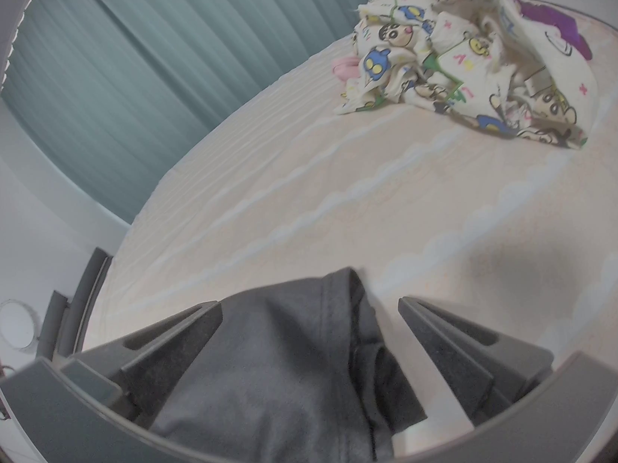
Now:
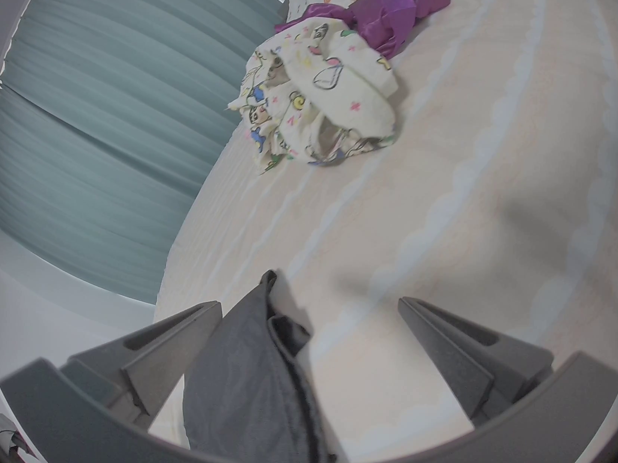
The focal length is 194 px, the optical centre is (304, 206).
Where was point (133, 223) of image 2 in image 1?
[137, 134]
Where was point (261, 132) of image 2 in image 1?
[390, 57]
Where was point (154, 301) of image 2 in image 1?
[130, 220]
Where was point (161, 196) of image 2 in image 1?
[176, 117]
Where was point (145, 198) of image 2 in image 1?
[158, 113]
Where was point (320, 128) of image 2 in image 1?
[511, 86]
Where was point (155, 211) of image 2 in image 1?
[164, 129]
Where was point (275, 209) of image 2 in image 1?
[384, 157]
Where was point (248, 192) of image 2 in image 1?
[316, 129]
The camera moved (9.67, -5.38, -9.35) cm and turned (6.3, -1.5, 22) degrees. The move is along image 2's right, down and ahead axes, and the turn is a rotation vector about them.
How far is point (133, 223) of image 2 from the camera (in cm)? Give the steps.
In image 1: (137, 134)
Lens distortion: too large to triangulate
Depth ≈ 139.4 cm
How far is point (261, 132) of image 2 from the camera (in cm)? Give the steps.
In image 1: (390, 57)
Lens distortion: too large to triangulate
Depth ≈ 26.8 cm
